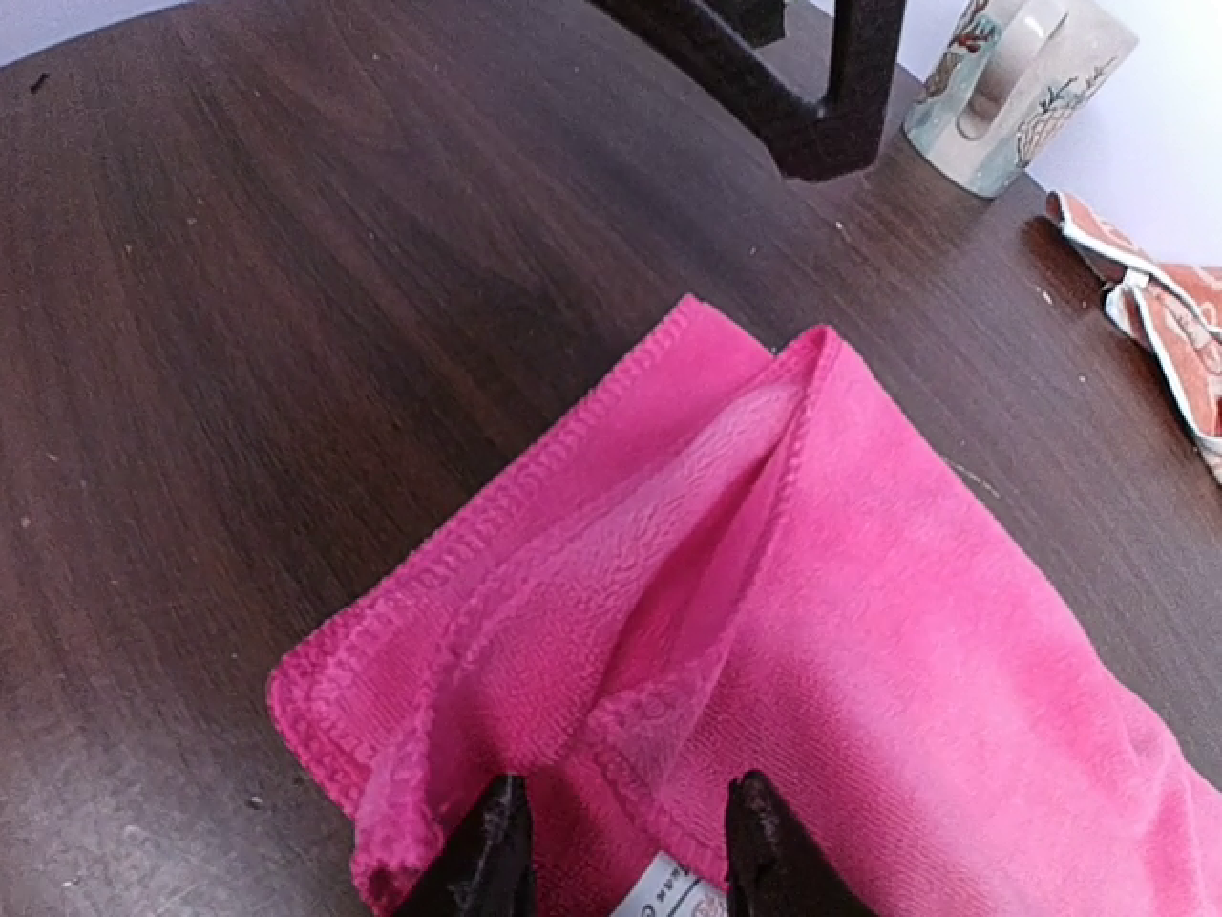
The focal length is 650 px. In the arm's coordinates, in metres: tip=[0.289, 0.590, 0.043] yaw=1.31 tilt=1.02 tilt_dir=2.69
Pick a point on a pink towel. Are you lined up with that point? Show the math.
Pink towel: pixel (732, 574)
Going straight down, the gripper lands at: (615, 804)
Error right in the image ≈ 0.022 m
Error up in the image ≈ 0.043 m
Image right, in the arm's axes = (cos(yaw), sin(yaw)) = (cos(1.31), sin(1.31)) = (0.258, 0.966)
Image up, in the arm's axes = (-sin(yaw), cos(yaw)) = (-0.966, 0.258)
Move = error right × image right + error up × image up = 0.022 × (0.258, 0.966) + 0.043 × (-0.966, 0.258) = (-0.036, 0.032) m
New position = tip + move = (0.289, 0.590) + (-0.036, 0.032) = (0.253, 0.622) m
Distance to move = √((-0.036)² + 0.032²) = 0.048 m
Lined up (within 0.02 m)? 0.048 ≥ 0.02, so no
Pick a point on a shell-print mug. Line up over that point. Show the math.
Shell-print mug: pixel (1024, 62)
Going straight down, the gripper lands at: (615, 804)
Error right in the image ≈ 0.165 m
Error up in the image ≈ 0.253 m
Image right, in the arm's axes = (cos(yaw), sin(yaw)) = (cos(1.31), sin(1.31)) = (0.258, 0.966)
Image up, in the arm's axes = (-sin(yaw), cos(yaw)) = (-0.966, 0.258)
Move = error right × image right + error up × image up = 0.165 × (0.258, 0.966) + 0.253 × (-0.966, 0.258) = (-0.202, 0.225) m
New position = tip + move = (0.289, 0.590) + (-0.202, 0.225) = (0.087, 0.815) m
Distance to move = √((-0.202)² + 0.225²) = 0.302 m
Lined up before the move (within 0.02 m)? 0.302 ≥ 0.02, so no
